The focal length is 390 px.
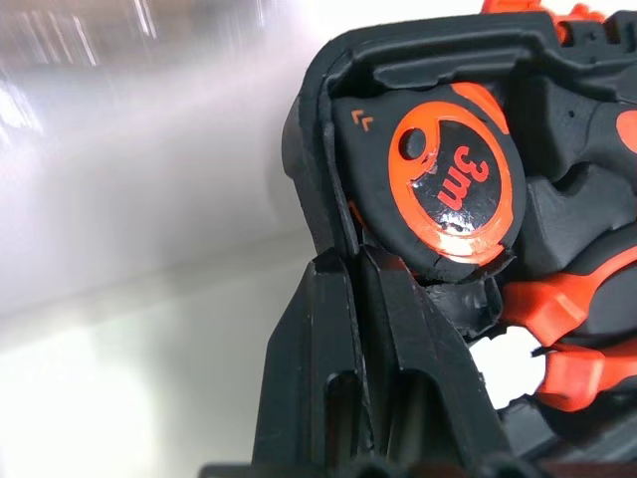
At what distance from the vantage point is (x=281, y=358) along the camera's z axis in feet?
0.208

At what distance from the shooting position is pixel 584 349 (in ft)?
0.399

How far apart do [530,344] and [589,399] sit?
0.026 metres

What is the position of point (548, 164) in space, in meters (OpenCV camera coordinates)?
(0.077, -0.026, 0.132)

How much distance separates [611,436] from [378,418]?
0.325 feet

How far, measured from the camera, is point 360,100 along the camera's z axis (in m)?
0.099

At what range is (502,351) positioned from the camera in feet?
0.378

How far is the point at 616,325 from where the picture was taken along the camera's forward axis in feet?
0.436

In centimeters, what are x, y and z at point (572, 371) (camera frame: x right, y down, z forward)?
(7.6, 3.9, 11.7)

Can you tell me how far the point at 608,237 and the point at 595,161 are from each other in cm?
2.7

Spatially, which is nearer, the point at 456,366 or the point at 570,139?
the point at 456,366

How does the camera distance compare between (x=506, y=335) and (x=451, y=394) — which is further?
(x=506, y=335)

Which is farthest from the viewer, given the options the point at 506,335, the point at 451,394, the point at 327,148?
the point at 506,335

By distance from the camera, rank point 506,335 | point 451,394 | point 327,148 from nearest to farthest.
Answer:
point 451,394 < point 327,148 < point 506,335

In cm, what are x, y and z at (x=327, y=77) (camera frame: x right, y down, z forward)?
(0.2, -4.1, 9.8)

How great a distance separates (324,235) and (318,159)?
0.74 inches

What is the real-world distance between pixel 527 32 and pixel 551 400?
0.365 feet

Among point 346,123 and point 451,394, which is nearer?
point 451,394

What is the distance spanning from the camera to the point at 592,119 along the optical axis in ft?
0.438

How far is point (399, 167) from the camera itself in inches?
3.92

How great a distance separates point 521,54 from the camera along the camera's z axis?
11.6cm

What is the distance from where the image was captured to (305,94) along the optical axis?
3.78 inches

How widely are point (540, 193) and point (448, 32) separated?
6.0cm
